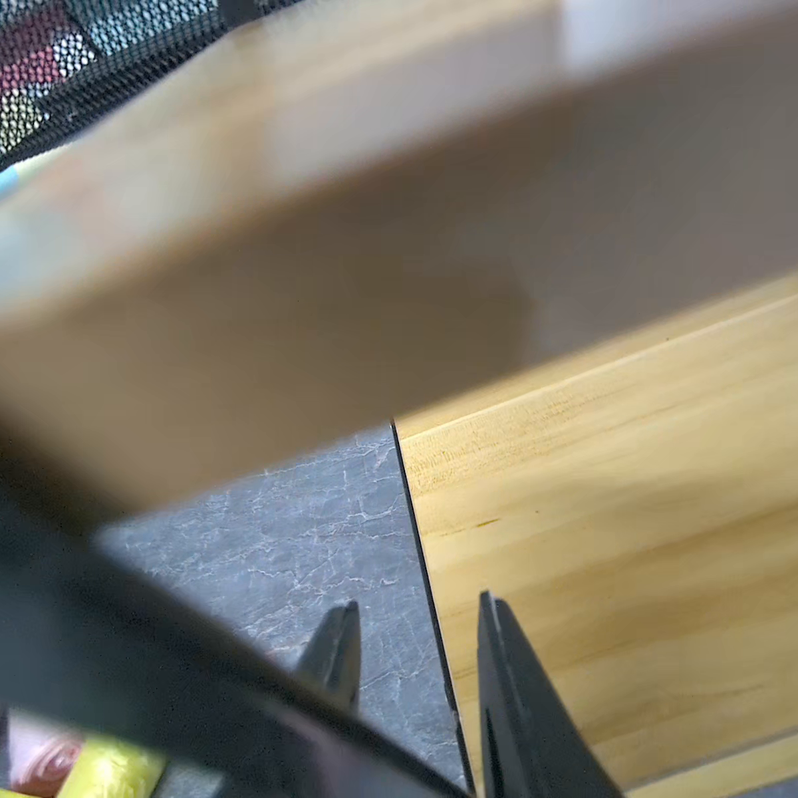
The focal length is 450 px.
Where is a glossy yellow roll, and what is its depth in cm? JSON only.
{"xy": [115, 771], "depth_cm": 31.2}
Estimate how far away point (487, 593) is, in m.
0.116
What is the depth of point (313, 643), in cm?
8.2
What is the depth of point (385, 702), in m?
0.317
